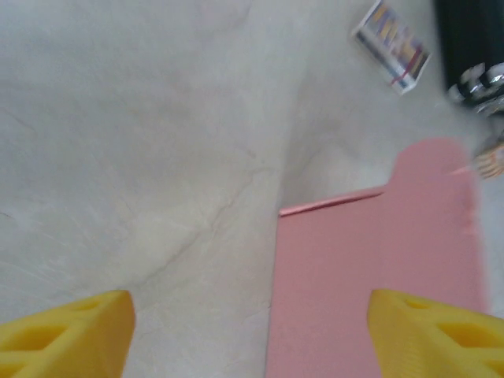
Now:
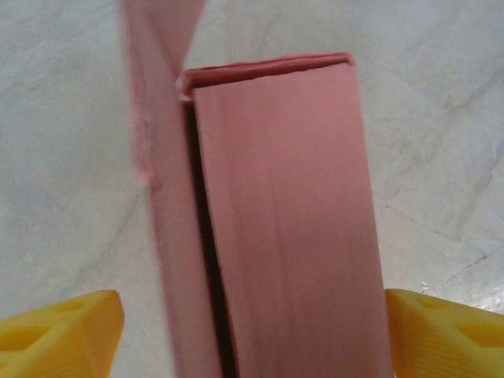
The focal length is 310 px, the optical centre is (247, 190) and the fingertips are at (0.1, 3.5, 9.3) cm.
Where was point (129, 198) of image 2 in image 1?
[190, 233]
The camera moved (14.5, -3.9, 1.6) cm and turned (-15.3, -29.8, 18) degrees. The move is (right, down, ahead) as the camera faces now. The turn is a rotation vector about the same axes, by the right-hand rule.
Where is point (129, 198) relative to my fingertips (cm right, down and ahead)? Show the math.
In image 1: (190, 233)
Lens distortion: small
Corrected for the turn = (190, 233) rotated by (15.3, 29.8, -18) degrees = (358, 139)
Shift in x = 358 - 129 = 229 px
Pixels from centre = 358 - 247 = 111 px
Depth = (focal length * move right - pixels from centre * move ahead) / shift = (310 * 14.5 - 111 * 1.6) / 229 = (4495 - 177.6) / 229 = 4317.4 / 229 = 18.9 cm
Right of the camera = (x - centre x) * depth / focal length = (129 - 247) * 18.9 / 310 = -7.2 cm
Down from the camera = (y - centre y) * depth / focal length = (198 - 190) * 18.9 / 310 = 0.5 cm
Offset = (right, down, depth) - fingertips = (-7.2, 0.5, 18.9) - (0.1, 3.5, 9.3) = (-7.3, -3.0, 9.6) cm
Between the fingers? no
